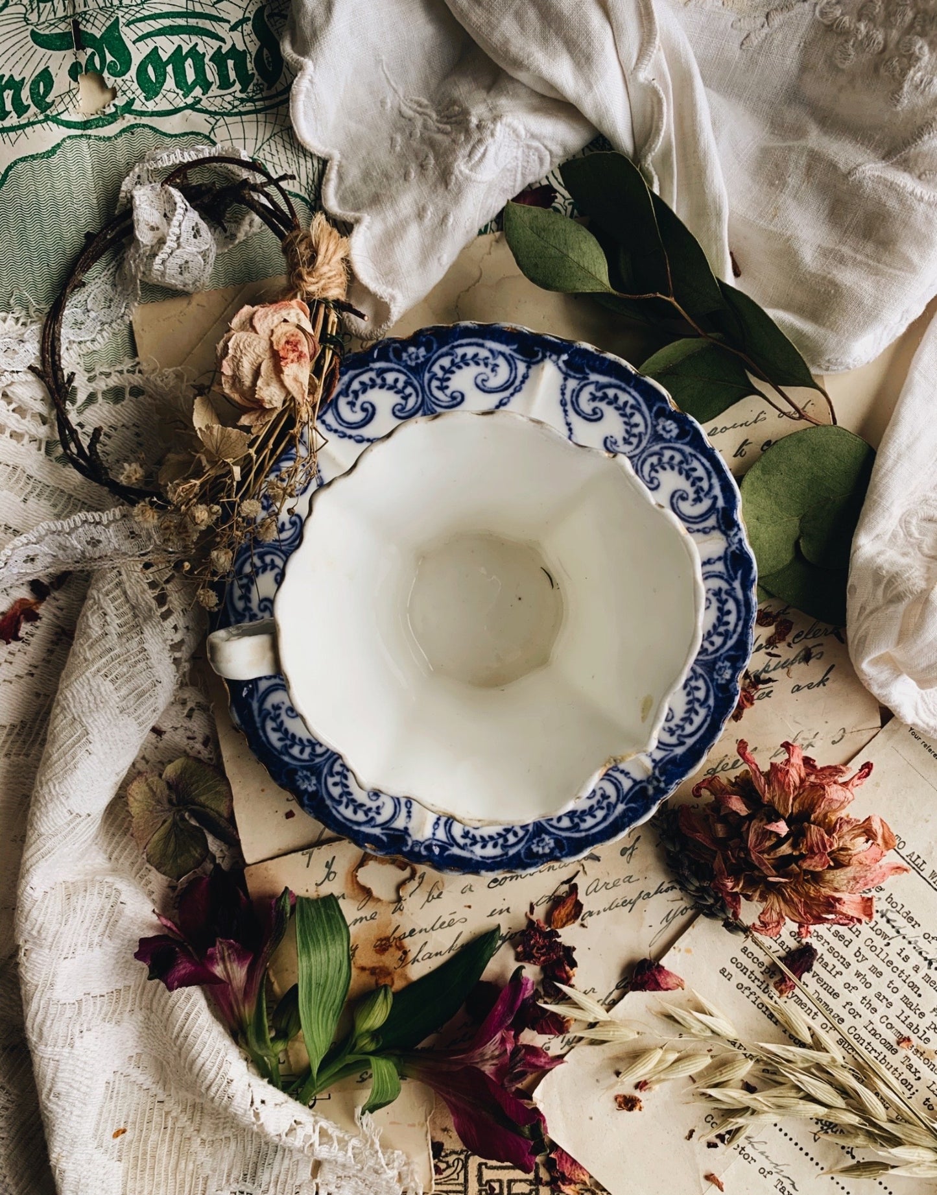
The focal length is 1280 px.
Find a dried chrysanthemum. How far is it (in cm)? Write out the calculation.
Pixel: (789, 841)
Opposite edges: (686, 806), (882, 882)
Span in pixels = sqrt((882 - 686)^2 + (882 - 806)^2) = 210 px
True span: about 5.7 cm
Distance from the camera = focal length * true span / span in pixels = 1280 * 5.7 / 210 = 34.7 cm
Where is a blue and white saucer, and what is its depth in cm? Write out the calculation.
Pixel: (586, 420)
Opposite edges: (433, 864), (581, 348)
Span in pixels = sqrt((581 - 433)^2 + (864 - 348)^2) = 537 px
True span: about 14.1 cm
Distance from the camera = focal length * true span / span in pixels = 1280 * 14.1 / 537 = 33.6 cm
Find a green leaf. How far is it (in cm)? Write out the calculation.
Pixel: (808, 515)
Opposite edges: (799, 608), (815, 429)
Span in pixels = sqrt((815 - 799)^2 + (608 - 429)^2) = 180 px
True span: about 5.1 cm
Distance from the camera = focal length * true span / span in pixels = 1280 * 5.1 / 180 = 36.3 cm
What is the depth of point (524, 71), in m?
0.34
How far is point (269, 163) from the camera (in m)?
0.35
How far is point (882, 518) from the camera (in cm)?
35.2
